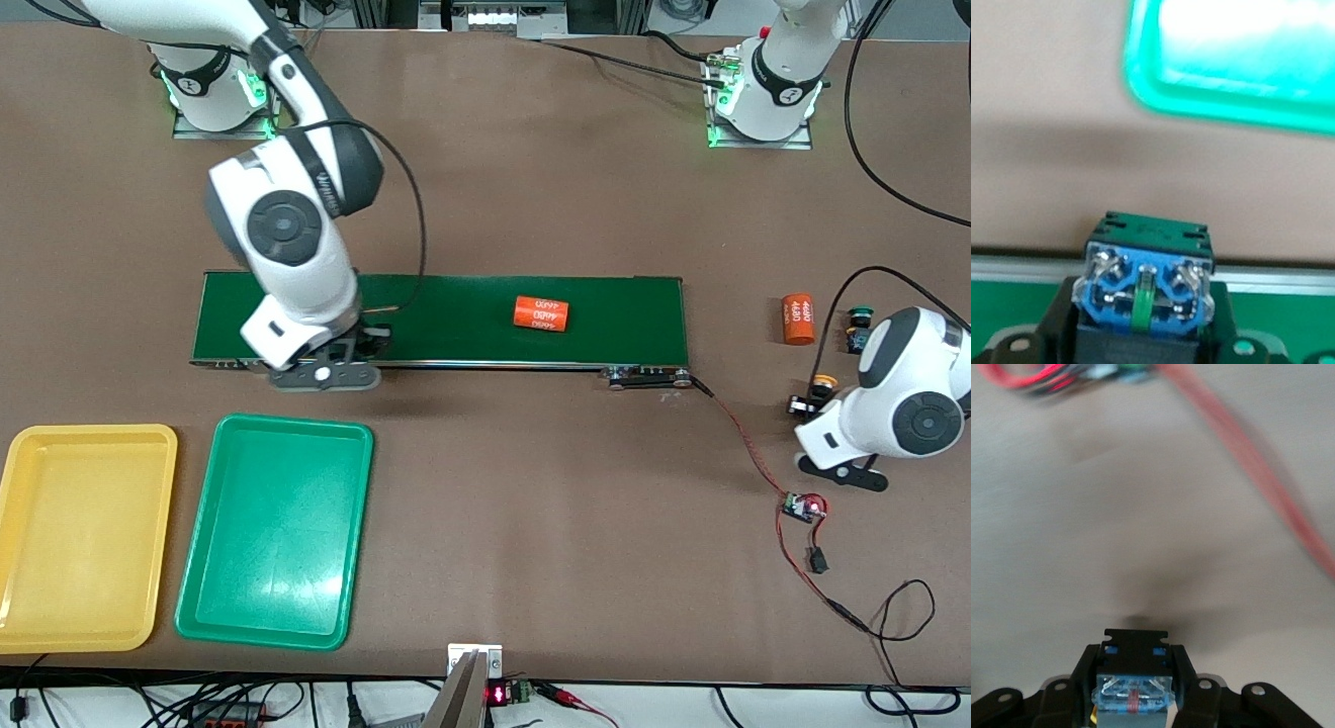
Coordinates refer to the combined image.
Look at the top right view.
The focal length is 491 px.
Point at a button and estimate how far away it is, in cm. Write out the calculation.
Position in the image: (1144, 300)
Edges: (1084, 270), (1209, 280)
Size in the image = sqrt((1209 - 1084)^2 + (280 - 270)^2) = 125 px
Physical size: about 3.3 cm
Depth = focal length * physical size / size in the image = 491 * 3.3 / 125 = 13.0 cm
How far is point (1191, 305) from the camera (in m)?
0.128
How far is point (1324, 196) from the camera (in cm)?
33.9
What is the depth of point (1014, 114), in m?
0.321
